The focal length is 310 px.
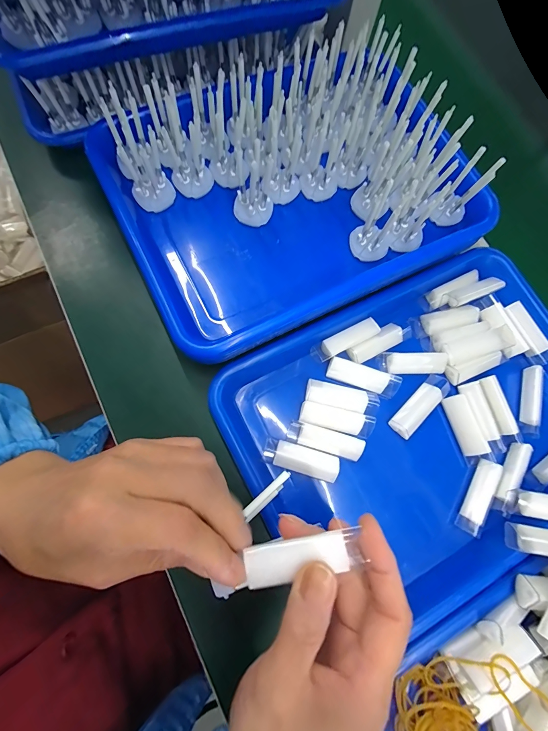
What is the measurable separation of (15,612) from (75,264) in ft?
0.922

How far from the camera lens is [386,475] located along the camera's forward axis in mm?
284

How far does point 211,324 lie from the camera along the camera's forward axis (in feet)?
0.927

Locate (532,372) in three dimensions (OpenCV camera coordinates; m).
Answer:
(0.249, 0.007, 0.302)

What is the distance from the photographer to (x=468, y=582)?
0.806 feet

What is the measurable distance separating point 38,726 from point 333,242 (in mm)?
387

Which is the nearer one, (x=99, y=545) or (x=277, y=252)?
(x=99, y=545)

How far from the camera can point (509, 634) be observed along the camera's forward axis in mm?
239

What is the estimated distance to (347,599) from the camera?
6.85 inches

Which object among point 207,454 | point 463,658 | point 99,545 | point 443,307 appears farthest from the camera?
point 443,307

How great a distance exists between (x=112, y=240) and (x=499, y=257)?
392mm

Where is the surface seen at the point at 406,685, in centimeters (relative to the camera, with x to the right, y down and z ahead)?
(10.2, 24.6, 24.1)

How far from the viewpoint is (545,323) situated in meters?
0.308

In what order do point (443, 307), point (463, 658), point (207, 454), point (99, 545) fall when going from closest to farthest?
point (99, 545), point (207, 454), point (463, 658), point (443, 307)

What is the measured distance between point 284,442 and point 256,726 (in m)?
0.163

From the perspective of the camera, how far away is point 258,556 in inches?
6.66

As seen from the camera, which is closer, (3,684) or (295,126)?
(3,684)

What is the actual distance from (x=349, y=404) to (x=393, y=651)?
0.171 m

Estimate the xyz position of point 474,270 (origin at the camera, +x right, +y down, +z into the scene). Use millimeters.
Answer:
(206, -97, 322)

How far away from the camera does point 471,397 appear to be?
0.978 ft

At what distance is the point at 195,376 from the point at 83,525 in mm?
171

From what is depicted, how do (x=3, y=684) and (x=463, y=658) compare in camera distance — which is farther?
(x=463, y=658)

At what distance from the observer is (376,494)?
281 millimetres
